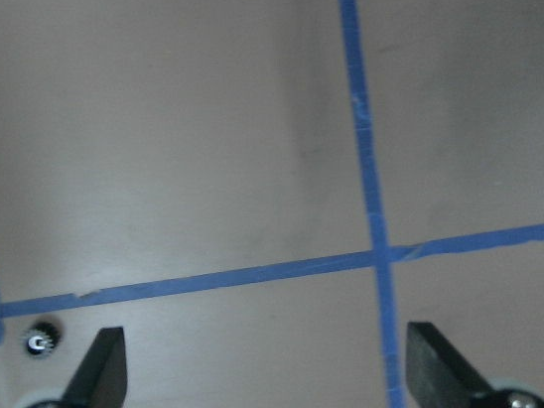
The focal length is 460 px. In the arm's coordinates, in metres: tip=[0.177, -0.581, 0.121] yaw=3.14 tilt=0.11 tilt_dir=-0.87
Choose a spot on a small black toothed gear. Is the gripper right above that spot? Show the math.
Small black toothed gear: pixel (42, 338)
Where the gripper would land: (262, 257)
Gap right in the image ≈ -0.143 m
Gap up in the image ≈ -0.052 m
Image right, in the arm's axes = (cos(yaw), sin(yaw)) = (cos(3.14), sin(3.14)) = (-1.000, 0.002)
Image up, in the arm's axes = (-sin(yaw), cos(yaw)) = (-0.002, -1.000)
Move = gap right × image right + gap up × image up = -0.143 × (-1.000, 0.002) + (-0.052) × (-0.002, -1.000) = (0.143, 0.052) m
Goal = tip + move = (0.177, -0.581) + (0.143, 0.052) = (0.320, -0.529) m
Distance to move = √(0.143² + 0.052²) = 0.152 m
Lined up (within 0.02 m)? 0.152 ≥ 0.02, so no
